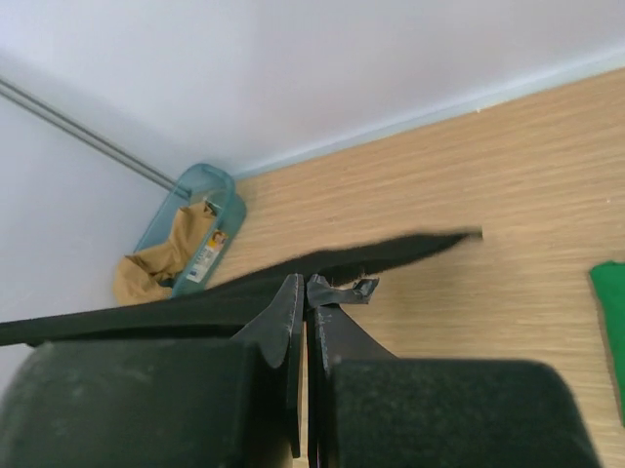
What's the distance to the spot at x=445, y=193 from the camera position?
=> 63.0 cm
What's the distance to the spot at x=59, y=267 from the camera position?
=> 83.5 cm
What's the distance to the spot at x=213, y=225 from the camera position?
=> 82.5 cm
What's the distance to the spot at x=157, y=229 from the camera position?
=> 99.7 cm
